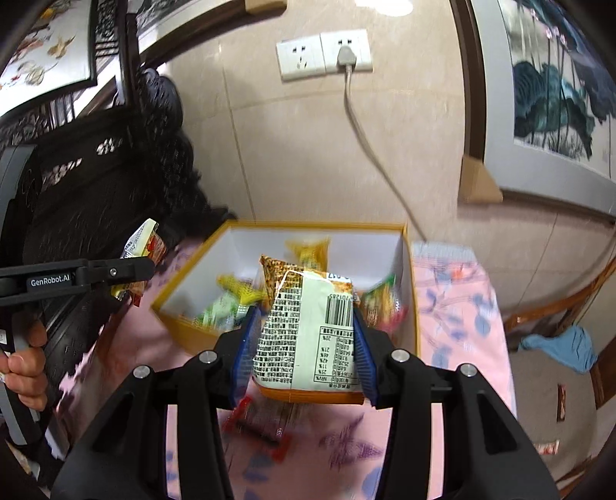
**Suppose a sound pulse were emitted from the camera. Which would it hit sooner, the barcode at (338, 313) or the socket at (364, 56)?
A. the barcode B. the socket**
A

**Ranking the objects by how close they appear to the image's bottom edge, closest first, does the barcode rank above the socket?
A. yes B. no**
A

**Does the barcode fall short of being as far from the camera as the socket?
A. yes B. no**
A

